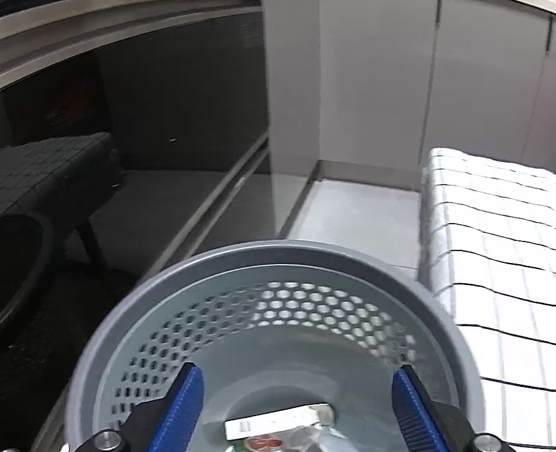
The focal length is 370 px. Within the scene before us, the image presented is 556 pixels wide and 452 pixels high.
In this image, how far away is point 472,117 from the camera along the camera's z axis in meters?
1.014

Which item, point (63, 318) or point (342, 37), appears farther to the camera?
point (342, 37)

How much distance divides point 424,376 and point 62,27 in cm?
38.7

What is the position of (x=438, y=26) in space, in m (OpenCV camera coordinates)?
(0.457, -0.610, 0.896)

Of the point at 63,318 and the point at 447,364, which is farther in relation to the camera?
the point at 63,318

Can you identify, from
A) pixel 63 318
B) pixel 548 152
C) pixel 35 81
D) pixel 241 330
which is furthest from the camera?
pixel 548 152

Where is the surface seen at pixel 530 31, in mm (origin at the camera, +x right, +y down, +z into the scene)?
(726, -618, 786)

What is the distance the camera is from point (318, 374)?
357mm

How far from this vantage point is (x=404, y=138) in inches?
44.89

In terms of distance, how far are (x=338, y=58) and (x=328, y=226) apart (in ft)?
1.765

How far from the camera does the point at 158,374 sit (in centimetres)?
28.5

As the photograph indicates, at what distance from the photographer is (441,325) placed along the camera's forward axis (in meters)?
0.218

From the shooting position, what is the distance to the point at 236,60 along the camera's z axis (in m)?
0.533

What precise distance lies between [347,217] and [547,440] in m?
0.991

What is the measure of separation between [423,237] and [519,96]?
872mm

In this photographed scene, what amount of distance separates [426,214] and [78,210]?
391 mm

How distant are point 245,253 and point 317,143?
0.997 meters

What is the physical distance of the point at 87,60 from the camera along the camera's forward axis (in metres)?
0.259

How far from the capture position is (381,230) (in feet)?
3.536

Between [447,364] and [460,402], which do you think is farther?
[447,364]

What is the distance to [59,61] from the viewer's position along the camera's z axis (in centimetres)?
22.4

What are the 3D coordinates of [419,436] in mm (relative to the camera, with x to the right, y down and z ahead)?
(37, 54, 79)

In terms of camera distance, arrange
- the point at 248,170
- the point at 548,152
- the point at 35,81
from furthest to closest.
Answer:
the point at 548,152
the point at 248,170
the point at 35,81
